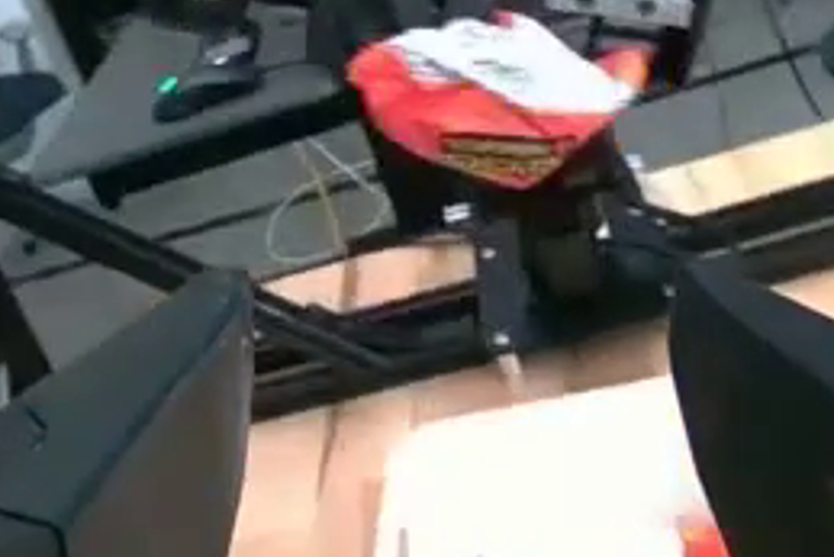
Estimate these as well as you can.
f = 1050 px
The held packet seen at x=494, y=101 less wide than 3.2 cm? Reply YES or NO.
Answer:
NO
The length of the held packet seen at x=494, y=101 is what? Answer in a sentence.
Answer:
The object referred to as the held packet seen at x=494, y=101 is roughly 7.5 cm long.
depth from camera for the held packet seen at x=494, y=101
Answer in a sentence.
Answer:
Looking through the camera, the held packet seen at x=494, y=101 is about 28.5 cm away.
